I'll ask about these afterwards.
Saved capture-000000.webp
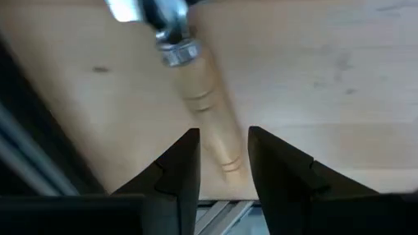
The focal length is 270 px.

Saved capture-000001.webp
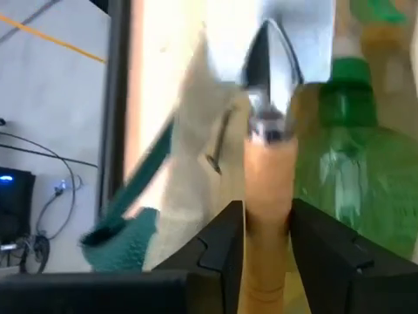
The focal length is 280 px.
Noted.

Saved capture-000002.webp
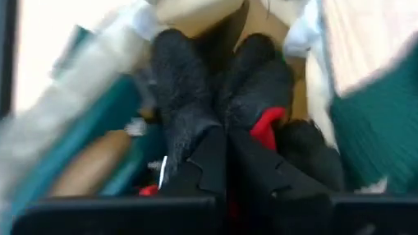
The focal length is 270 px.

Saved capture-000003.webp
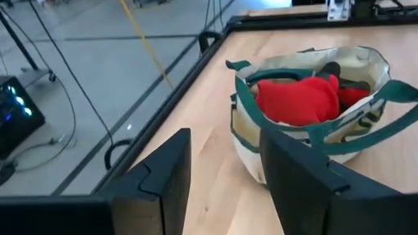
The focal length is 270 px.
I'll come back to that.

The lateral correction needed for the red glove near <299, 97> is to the right.
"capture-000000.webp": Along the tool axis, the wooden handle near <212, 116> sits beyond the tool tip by 1.5 cm.
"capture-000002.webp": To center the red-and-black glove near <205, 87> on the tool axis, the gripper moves 0.7 cm to the left and 1.8 cm up.
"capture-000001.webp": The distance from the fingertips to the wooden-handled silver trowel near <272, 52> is 5.8 cm.
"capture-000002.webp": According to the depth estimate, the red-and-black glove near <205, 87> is 11.1 cm from the camera.
